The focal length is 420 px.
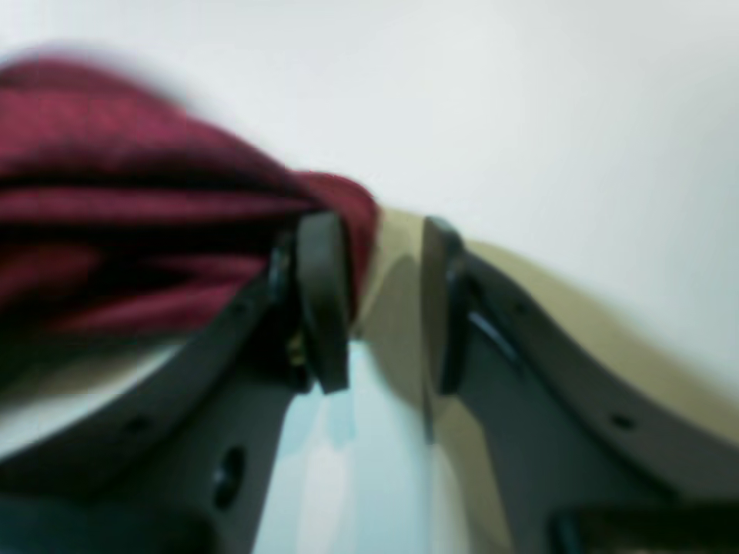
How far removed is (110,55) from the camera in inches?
5.35

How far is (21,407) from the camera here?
0.12 meters

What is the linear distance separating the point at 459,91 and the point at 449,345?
7.4cm

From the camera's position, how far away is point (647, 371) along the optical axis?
10.5cm

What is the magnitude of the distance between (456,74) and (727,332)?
99mm

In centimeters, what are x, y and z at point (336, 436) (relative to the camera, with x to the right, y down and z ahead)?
(-0.9, 4.3, 11.4)

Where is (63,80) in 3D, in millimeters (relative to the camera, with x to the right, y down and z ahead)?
(-97, -63, 137)

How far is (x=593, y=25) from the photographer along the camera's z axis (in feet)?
0.38

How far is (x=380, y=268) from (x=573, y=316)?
0.05 m

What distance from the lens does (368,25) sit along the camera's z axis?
0.12 metres

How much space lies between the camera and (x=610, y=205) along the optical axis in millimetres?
110

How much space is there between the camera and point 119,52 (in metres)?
0.14

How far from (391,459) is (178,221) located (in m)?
0.09

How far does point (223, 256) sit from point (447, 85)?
0.08 metres

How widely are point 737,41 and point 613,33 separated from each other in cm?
3.3

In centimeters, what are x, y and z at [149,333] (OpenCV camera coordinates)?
(-5.9, 1.5, 11.6)

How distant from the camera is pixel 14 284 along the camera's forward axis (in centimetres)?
11.8

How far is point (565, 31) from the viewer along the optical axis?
0.381 ft
